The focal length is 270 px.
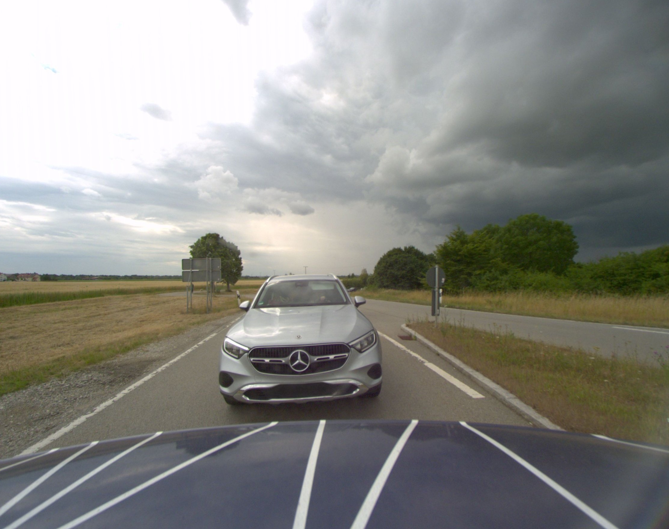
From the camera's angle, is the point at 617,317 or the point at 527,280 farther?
the point at 527,280

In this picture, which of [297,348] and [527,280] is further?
[527,280]

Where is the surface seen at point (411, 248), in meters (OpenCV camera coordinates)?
(14.46, -2.87, 52.77)

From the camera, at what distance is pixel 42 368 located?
5308 millimetres

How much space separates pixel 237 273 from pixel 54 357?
125 feet

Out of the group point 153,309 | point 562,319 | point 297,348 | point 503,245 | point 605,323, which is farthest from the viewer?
point 503,245

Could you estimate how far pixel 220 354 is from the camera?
9.40 ft

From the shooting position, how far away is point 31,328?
32.9 feet

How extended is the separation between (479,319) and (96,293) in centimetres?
3401

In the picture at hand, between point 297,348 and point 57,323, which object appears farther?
point 57,323

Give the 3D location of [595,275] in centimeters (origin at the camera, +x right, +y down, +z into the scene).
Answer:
(1822, 87, 1988)

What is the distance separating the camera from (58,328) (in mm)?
10157

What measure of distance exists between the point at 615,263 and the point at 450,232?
1118 cm

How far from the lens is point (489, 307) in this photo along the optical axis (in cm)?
1595

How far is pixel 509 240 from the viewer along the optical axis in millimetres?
27616

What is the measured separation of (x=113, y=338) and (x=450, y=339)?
33.1 feet

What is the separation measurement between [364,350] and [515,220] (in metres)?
31.0

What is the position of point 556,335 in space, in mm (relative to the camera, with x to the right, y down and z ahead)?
(6359, 2053, 7984)

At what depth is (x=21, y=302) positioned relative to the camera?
60.4 ft

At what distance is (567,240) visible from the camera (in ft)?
82.2

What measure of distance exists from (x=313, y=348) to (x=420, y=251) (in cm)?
5150

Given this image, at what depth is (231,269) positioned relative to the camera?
3789cm

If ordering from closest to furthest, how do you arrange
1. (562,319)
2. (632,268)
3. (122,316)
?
(562,319) → (122,316) → (632,268)
